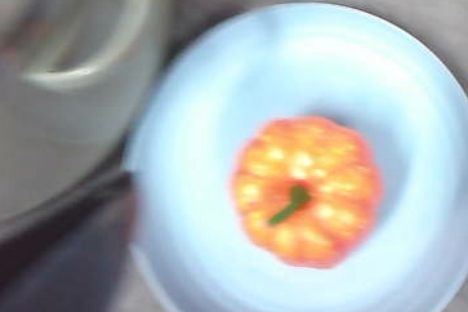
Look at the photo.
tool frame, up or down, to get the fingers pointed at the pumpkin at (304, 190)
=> Down.
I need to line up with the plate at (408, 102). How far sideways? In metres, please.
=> Right 0.056 metres.
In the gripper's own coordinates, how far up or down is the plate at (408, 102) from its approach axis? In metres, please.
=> Down 0.068 metres.
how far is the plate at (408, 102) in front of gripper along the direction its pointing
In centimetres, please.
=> 19.9 centimetres.
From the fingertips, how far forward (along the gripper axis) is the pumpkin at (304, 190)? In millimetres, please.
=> 126 millimetres.
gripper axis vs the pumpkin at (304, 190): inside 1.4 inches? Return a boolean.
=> False
